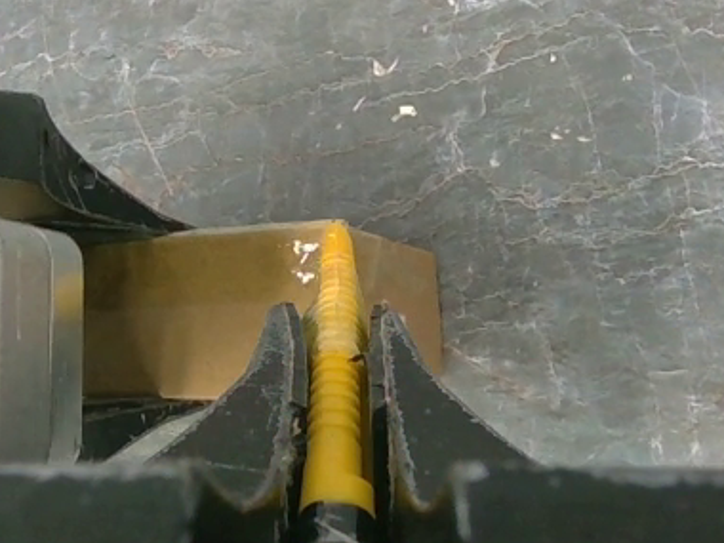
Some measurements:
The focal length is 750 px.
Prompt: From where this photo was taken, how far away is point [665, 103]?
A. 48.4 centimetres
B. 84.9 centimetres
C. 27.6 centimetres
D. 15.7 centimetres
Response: C

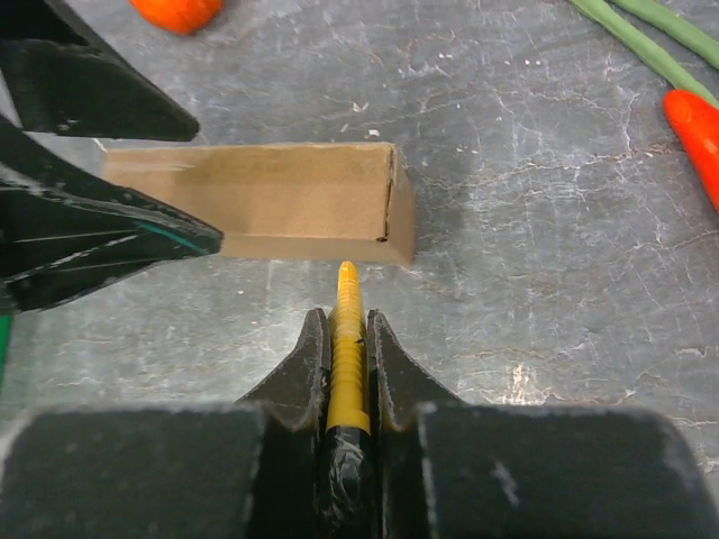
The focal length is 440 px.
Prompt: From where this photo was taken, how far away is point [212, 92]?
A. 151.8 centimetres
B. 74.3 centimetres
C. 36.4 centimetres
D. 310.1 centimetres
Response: C

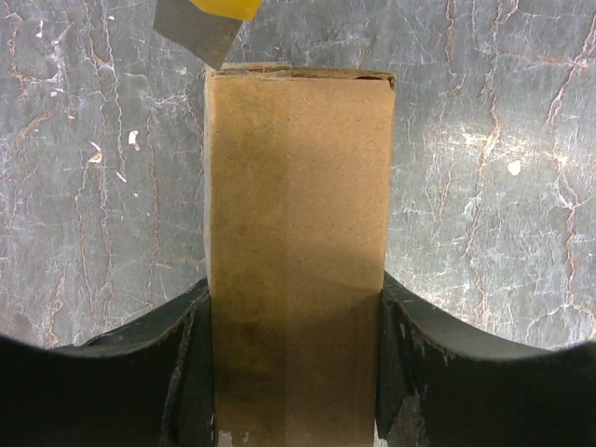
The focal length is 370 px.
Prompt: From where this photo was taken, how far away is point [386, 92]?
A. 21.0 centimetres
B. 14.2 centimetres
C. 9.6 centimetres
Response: C

